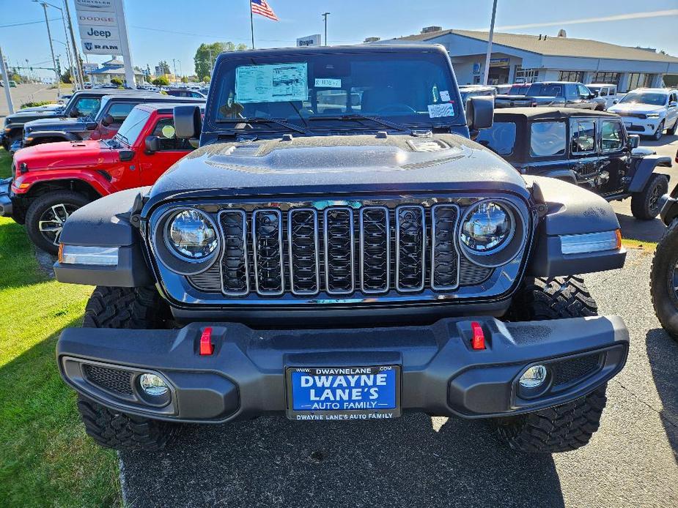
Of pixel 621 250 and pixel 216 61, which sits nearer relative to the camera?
pixel 621 250

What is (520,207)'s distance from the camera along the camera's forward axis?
74.2 inches

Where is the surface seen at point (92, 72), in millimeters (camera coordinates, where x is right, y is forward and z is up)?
(-13842, 27234, 10237)

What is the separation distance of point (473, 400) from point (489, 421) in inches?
38.9

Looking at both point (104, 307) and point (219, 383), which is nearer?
point (219, 383)

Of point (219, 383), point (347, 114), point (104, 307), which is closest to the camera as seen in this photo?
point (219, 383)

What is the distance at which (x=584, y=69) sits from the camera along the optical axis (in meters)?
37.9

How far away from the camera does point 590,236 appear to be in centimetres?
203

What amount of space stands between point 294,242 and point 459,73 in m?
47.1

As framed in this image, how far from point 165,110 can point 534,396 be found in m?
5.94

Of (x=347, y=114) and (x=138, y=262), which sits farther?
(x=347, y=114)

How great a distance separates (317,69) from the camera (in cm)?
314

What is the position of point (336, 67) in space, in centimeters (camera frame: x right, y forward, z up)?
(-2, 313, 121)

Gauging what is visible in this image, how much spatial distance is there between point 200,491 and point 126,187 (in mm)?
4830

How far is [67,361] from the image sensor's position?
1896 millimetres

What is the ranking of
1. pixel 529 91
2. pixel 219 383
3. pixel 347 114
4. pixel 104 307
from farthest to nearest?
pixel 529 91 → pixel 347 114 → pixel 104 307 → pixel 219 383

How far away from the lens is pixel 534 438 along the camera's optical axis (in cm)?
223

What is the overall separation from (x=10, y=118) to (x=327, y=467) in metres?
14.7

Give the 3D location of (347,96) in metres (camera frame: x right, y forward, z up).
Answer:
(0.06, 3.09, 1.01)

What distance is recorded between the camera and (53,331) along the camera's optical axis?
12.8ft

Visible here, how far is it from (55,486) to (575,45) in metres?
50.5

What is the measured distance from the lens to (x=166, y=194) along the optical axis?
6.12ft

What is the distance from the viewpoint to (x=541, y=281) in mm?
2338
